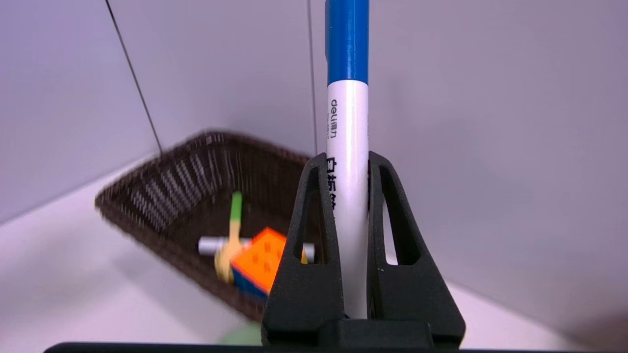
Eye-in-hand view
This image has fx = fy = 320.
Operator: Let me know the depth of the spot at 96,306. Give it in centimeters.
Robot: around 35.9 centimeters
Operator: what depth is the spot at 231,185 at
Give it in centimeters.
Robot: around 50.4 centimeters
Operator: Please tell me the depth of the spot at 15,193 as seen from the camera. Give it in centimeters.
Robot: around 49.1 centimeters
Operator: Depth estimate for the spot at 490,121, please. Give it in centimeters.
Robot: around 25.8 centimeters
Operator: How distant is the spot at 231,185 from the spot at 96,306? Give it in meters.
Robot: around 0.230 meters
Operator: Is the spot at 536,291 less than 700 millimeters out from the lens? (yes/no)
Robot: yes
